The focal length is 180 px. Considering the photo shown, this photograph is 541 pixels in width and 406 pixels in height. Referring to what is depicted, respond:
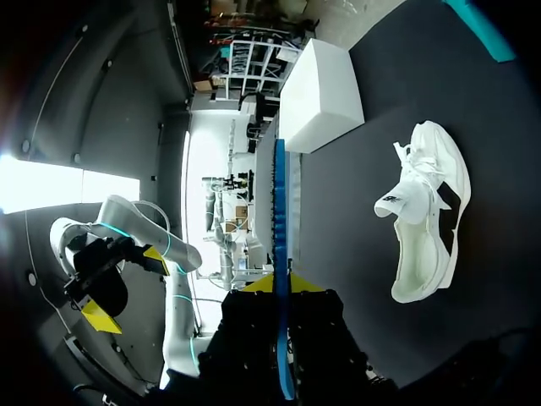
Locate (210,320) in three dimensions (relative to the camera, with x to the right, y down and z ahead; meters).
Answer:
(-2.240, 3.499, 4.371)

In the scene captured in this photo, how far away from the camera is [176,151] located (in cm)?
394.5

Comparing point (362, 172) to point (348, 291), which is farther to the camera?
point (348, 291)

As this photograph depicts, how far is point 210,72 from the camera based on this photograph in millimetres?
2682

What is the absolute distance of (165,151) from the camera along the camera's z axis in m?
3.85

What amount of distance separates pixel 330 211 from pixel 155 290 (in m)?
4.75

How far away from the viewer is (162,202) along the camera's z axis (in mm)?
3954

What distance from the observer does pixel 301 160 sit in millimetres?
867

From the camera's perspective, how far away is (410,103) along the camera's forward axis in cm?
25.3

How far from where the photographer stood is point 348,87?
0.39 m

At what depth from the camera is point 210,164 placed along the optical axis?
4.17m

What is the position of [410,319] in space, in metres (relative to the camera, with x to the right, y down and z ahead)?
(0.270, 0.236, 0.248)

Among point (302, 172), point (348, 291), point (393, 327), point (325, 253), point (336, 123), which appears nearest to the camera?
point (393, 327)

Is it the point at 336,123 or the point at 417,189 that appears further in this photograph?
the point at 336,123

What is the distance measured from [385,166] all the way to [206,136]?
4.68 m

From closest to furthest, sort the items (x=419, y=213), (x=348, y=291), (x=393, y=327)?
1. (x=419, y=213)
2. (x=393, y=327)
3. (x=348, y=291)

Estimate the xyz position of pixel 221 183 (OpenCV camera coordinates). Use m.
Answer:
(-0.572, -0.226, 1.584)

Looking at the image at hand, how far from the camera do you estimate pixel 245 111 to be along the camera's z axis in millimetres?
3233

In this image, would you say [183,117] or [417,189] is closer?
[417,189]

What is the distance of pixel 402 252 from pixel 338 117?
34.8cm

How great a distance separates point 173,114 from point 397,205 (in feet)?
18.03

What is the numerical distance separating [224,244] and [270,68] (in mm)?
3822

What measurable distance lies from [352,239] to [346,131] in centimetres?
32.6
